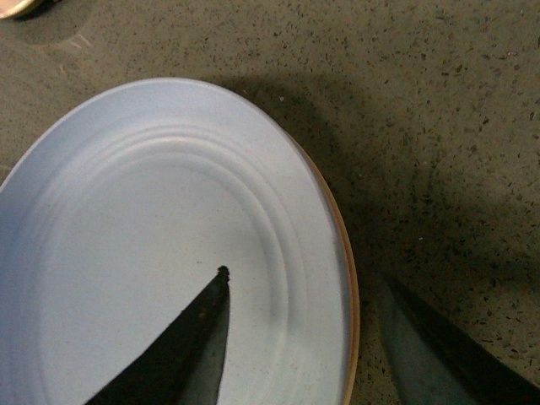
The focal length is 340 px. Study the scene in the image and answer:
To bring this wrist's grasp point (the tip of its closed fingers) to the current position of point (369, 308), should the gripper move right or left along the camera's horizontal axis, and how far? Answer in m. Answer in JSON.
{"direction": "right", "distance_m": 0.034}

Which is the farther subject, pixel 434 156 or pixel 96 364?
pixel 96 364

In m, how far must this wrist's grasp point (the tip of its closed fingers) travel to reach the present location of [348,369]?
0.042

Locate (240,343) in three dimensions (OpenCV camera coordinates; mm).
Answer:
(-13, 60, 147)

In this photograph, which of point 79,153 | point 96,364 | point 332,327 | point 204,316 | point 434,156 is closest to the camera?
point 204,316

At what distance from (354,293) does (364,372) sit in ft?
0.135

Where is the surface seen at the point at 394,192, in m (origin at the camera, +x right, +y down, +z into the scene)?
(0.055, -0.006, 0.148)

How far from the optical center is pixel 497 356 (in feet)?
0.397

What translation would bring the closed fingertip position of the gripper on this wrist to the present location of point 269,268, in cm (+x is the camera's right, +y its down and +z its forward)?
(-0.8, 0.5, 4.8)

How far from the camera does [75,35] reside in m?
0.284

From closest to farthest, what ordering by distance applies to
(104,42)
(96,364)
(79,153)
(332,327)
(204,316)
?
(204,316), (332,327), (96,364), (79,153), (104,42)

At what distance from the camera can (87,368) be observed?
176 millimetres

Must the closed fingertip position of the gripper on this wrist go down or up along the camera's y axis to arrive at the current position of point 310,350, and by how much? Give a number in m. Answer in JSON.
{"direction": "down", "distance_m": 0.033}

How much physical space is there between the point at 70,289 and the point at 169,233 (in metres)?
0.074

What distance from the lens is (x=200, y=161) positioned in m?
0.173

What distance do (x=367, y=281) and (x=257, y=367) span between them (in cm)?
5.9

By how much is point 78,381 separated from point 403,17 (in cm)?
25.1

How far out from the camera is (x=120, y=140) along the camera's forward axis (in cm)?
19.1

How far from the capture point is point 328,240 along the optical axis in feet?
0.410

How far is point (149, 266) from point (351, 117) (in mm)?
127

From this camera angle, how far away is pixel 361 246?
0.485 feet

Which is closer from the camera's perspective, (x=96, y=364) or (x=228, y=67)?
(x=96, y=364)

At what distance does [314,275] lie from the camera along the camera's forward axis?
0.434 ft

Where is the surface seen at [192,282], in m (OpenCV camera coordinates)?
(-0.037, 0.036, 0.162)

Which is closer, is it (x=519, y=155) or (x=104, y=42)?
(x=519, y=155)

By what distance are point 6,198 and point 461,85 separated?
0.807 feet

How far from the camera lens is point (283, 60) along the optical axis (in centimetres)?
18.8
